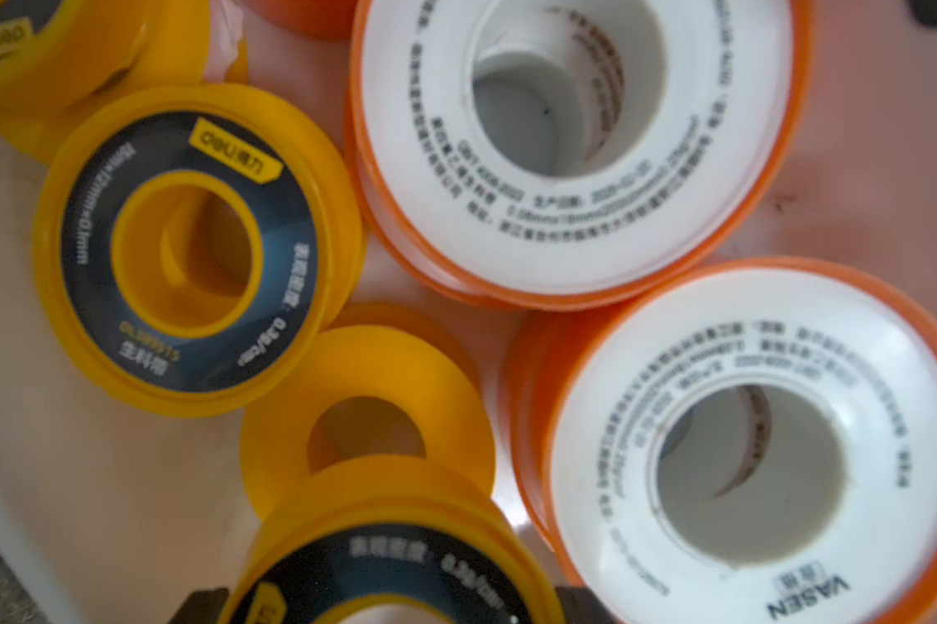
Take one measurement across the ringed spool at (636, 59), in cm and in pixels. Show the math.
True size ≈ 7.1 cm
Edges: (352, 44), (807, 69)
Size in the image = √((807 − 352)² + (69 − 44)²) = 456 px
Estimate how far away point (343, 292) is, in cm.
11.5
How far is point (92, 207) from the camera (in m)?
0.104
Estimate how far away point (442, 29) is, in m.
0.091
